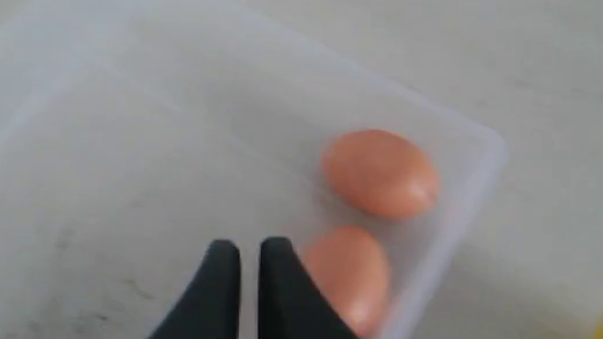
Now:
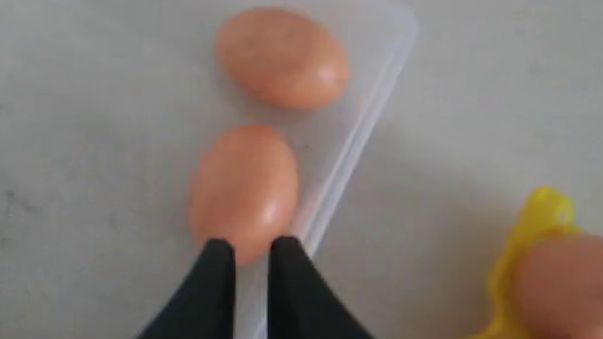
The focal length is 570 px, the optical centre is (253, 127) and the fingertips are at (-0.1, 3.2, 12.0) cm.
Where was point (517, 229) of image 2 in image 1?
[598, 338]
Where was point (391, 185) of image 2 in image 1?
[476, 297]
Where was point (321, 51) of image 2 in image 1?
[415, 168]
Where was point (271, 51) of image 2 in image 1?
[370, 166]
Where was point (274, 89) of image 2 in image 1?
[370, 199]
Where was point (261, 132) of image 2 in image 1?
[357, 232]
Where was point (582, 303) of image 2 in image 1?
out of view
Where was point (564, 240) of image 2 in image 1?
out of view
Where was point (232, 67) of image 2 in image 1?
[334, 180]
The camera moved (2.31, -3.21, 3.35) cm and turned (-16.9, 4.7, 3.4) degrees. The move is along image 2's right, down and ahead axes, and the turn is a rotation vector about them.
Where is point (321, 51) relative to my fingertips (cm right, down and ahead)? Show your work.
Same point in image 1: (415, 168)
Lens distortion: small
Without the rotation = (415, 168) rotated by (16.9, -4.7, -3.4) degrees = (366, -10)
Shift in y = -10 - 51 = -61 px
Pixels from centre = -10 - 127 = -137 px
Depth = (focal length * move down - pixels from centre * move ahead) / shift = (570 * (-3.21) - (-137) * 3.35) / (-61) = (-1829.7 - (-458.95)) / (-61) = -1370.75 / (-61) = 22.5 cm
Right of the camera = (x - centre x) * depth / focal length = (321 - 253) * 22.5 / 570 = 2.7 cm
Down from the camera = (y - centre y) * depth / focal length = (51 - 127) * 22.5 / 570 = -3.0 cm
From the fingertips = (right, down, depth) - fingertips = (2.7, -3.0, 22.5) - (-0.1, 3.2, 12.0) = (2.8, -6.2, 10.5) cm
Between the fingers? no
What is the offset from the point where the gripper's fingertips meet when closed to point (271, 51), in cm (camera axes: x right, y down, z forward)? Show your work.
Same point in image 1: (370, 166)
Lens distortion: small
Without the rotation = (370, 166) rotated by (16.9, -4.7, -3.4) degrees = (321, -10)
Shift in y = -10 - 51 = -61 px
Pixels from centre = -10 - 127 = -137 px
Depth = (focal length * move down - pixels from centre * move ahead) / shift = (570 * (-3.21) - (-137) * 3.35) / (-61) = (-1829.7 - (-458.95)) / (-61) = -1370.75 / (-61) = 22.5 cm
Right of the camera = (x - centre x) * depth / focal length = (271 - 253) * 22.5 / 570 = 0.7 cm
Down from the camera = (y - centre y) * depth / focal length = (51 - 127) * 22.5 / 570 = -3.0 cm
From the fingertips = (right, down, depth) - fingertips = (0.7, -3.0, 22.5) - (-0.1, 3.2, 12.0) = (0.8, -6.2, 10.5) cm
Between the fingers? no
